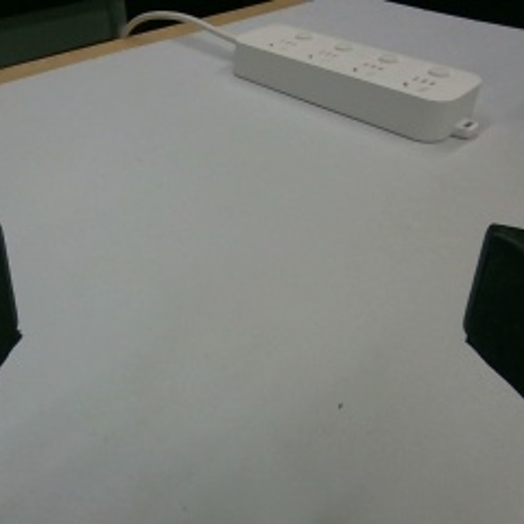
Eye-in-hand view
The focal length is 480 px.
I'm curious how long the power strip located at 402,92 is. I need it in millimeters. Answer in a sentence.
The actual length of the power strip located at 402,92 is close to 202 millimetres.

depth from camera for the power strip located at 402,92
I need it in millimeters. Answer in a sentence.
Looking through the camera, the power strip located at 402,92 is about 334 millimetres away.

